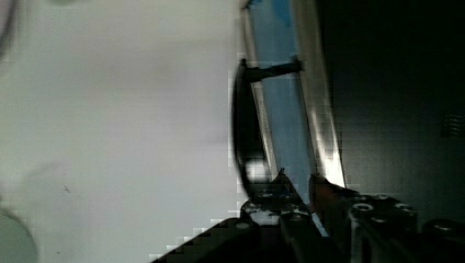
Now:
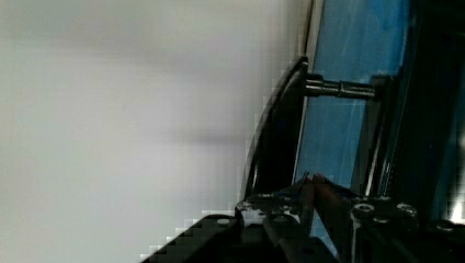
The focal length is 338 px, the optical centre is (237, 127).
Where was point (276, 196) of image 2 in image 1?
on the gripper
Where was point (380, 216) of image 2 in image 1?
on the gripper
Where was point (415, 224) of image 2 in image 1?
on the gripper
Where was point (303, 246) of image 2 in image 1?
on the gripper
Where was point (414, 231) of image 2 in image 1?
on the gripper
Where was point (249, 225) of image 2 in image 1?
on the gripper
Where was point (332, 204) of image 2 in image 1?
on the gripper
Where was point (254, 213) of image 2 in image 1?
on the gripper
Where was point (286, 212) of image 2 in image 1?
on the gripper
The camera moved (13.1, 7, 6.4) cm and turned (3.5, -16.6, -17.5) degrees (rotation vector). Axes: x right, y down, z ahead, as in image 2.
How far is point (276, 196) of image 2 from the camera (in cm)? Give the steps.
Match in image 1: it moves with the camera, so can't triangulate
Depth by eye ≈ 13.6 cm
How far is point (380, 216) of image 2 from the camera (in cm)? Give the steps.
Match in image 1: it moves with the camera, so can't triangulate
Depth by eye ≈ 12.0 cm
